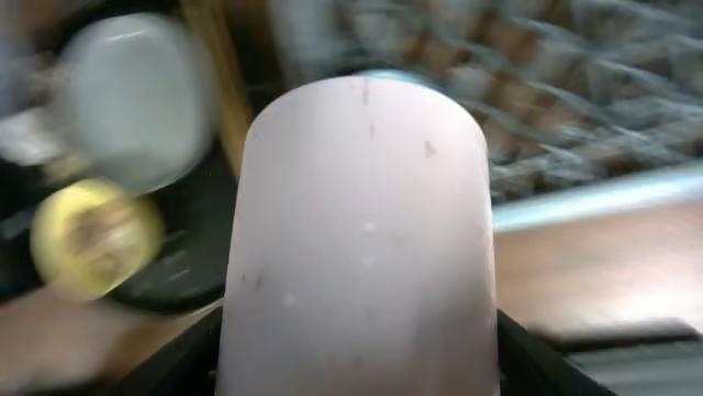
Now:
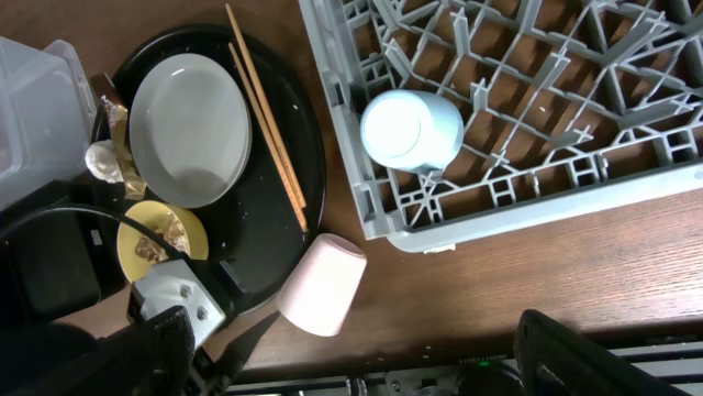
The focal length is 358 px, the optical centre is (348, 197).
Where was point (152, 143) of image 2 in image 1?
[86, 119]
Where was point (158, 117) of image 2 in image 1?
[94, 88]
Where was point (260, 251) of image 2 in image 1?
[212, 246]
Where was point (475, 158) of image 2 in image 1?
hidden
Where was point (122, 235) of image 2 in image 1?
[46, 225]
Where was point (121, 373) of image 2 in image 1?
on the gripper
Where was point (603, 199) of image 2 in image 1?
[582, 203]
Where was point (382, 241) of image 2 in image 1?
hidden
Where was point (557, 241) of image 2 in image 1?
[531, 244]
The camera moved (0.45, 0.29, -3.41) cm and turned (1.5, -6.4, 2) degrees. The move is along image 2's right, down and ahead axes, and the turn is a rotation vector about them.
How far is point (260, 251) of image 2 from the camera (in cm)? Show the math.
In image 1: (212, 246)
Lens distortion: small
Without the rotation = (212, 246) rotated by (-1.5, 6.4, -2) degrees = (257, 258)
Parallax in y = 258 - 251 = 7 px, too small to triangulate
Depth: about 43.6 cm
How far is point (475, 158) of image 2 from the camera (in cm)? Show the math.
In image 1: hidden, so can't triangulate
Depth: about 34.1 cm
